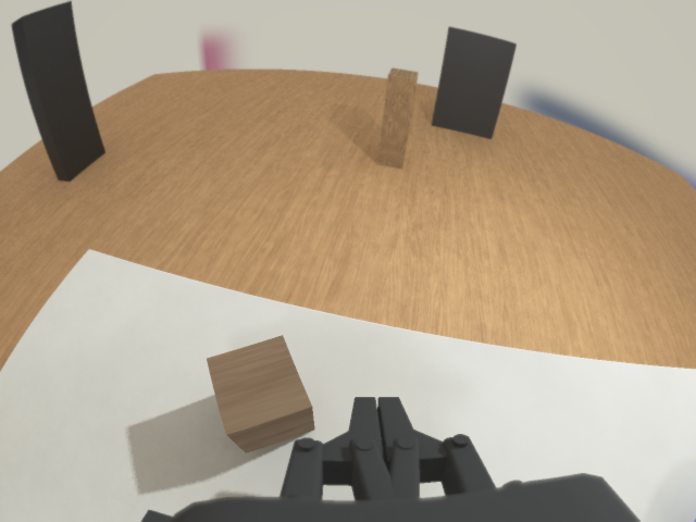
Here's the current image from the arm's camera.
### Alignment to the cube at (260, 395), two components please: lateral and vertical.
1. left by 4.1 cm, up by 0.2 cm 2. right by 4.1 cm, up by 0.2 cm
1. left by 4.1 cm, up by 0.2 cm

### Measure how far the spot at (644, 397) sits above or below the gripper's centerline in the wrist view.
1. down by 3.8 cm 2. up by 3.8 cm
1. down by 3.8 cm

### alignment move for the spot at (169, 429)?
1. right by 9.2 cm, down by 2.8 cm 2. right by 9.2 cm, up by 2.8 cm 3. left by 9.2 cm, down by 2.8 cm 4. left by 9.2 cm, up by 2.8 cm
3. left by 9.2 cm, down by 2.8 cm

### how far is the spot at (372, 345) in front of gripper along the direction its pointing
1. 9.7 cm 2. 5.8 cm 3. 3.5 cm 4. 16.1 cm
2. 5.8 cm

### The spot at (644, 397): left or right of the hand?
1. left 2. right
2. right

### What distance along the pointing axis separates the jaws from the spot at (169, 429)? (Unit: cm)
1.2 cm.

